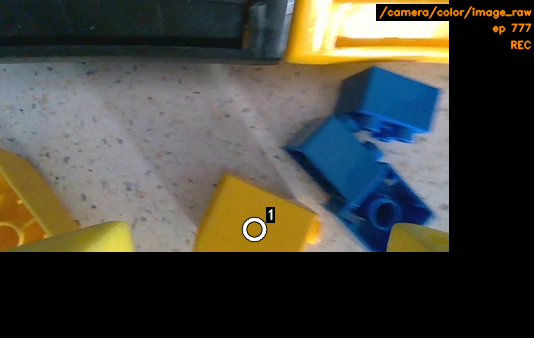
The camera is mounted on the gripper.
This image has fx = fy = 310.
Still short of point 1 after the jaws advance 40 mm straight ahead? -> no
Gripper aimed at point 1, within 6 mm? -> no
